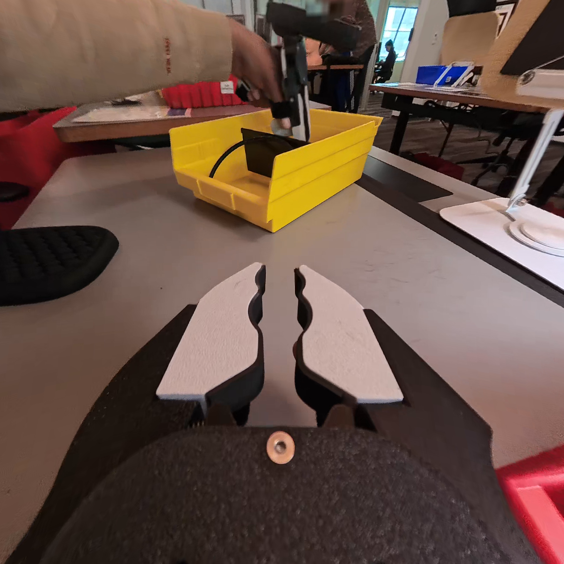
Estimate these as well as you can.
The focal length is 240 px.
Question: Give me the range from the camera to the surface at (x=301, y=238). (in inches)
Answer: ~12.7 in

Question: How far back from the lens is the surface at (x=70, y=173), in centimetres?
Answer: ~50.6 cm

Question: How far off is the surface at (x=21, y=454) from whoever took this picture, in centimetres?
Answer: ~14.8 cm

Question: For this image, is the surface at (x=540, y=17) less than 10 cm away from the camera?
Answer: No

